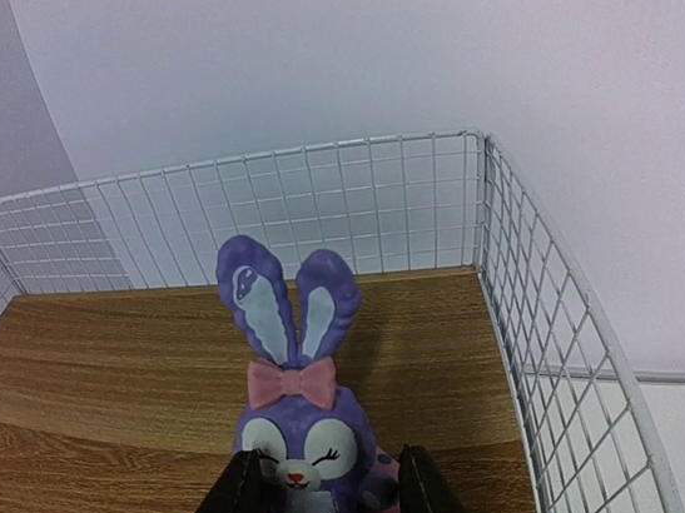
Q: What's the camera's distance to point column 148, row 434?
A: Roughly 15 centimetres.
Q: hey which is further back, point column 415, row 19 or the purple bunny at pixel column 297, row 414
A: Point column 415, row 19.
Q: quick q: point column 584, row 111 farther from cam than point column 56, row 353?
A: Yes.
Q: How far away does point column 471, row 472 sit from the point where this was shot?
A: Roughly 13 centimetres.
